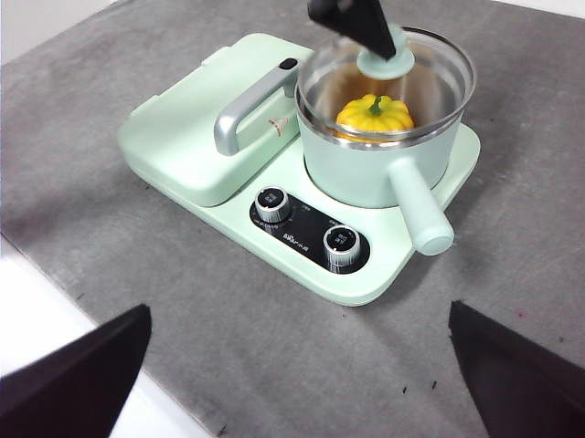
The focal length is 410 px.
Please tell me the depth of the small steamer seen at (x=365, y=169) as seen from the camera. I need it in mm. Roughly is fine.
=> 363 mm
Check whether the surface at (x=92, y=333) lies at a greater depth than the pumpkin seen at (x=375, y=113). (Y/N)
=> N
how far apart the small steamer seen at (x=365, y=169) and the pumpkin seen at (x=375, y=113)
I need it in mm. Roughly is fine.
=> 82 mm
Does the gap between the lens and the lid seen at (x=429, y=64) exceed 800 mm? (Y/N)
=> N
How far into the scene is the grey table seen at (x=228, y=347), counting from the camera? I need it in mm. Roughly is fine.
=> 396 mm
